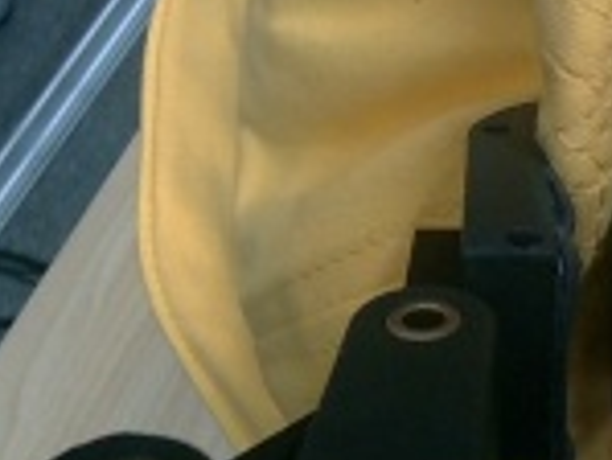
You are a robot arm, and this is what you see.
1. Which is the more distant of the surface at x=100, y=133 and the cap seen at x=593, y=154? Tell me briefly.
The surface at x=100, y=133.
2. If you measured straight from the cap seen at x=593, y=154 to the surface at x=371, y=334 with a ruler, what would you get? Report lengths in cm. Answer in a sentence.
I'd say 3 centimeters.
3. What's the depth to the surface at x=396, y=330? Report lengths in cm. Tell me briefly.
Around 7 centimeters.
4. Find the distance between the surface at x=371, y=334 and the camera. Report lengths in cm. Answer in a sentence.
The depth is 7 centimeters.
5. Quick one: depth of the surface at x=125, y=219? Report lengths in cm. Answer in a sentence.
It's roughly 49 centimeters from the lens.
6. Need depth of the surface at x=396, y=429 from the camera. Report lengths in cm. Tell me briefly.
6 centimeters, roughly.
7. How far does the camera sit from the surface at x=39, y=215? Report lengths in cm. Tell me briefly.
Depth: 131 centimeters.
